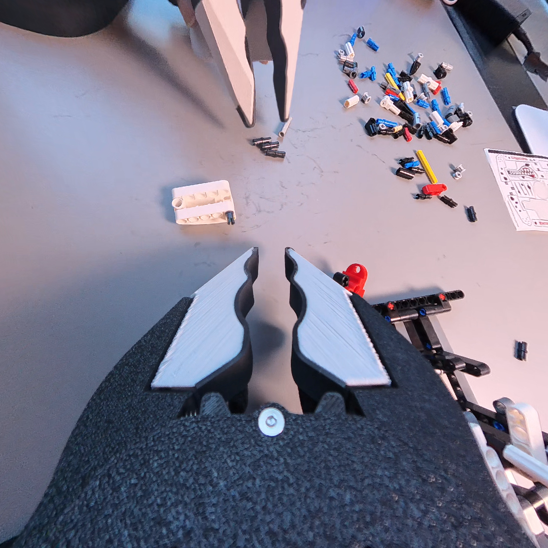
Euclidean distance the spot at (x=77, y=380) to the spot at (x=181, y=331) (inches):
4
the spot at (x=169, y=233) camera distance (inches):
6
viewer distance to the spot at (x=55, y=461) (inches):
4
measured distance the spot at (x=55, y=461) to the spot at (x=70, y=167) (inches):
7
